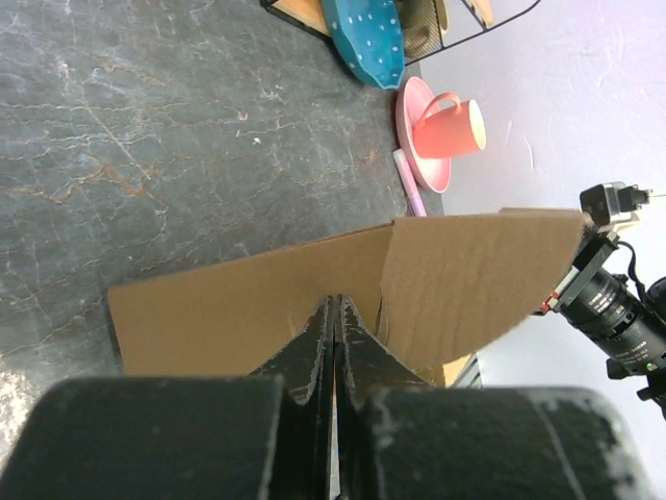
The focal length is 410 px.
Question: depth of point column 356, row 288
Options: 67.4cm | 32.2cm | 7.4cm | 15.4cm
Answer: 15.4cm

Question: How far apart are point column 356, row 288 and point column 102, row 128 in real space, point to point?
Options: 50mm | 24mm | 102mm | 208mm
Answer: 208mm

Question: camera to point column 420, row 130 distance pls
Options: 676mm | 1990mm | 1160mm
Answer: 676mm

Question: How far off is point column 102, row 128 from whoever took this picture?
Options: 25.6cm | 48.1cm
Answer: 25.6cm

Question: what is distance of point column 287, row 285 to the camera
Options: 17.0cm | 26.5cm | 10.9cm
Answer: 17.0cm

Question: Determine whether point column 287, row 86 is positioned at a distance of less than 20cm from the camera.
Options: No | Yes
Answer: No

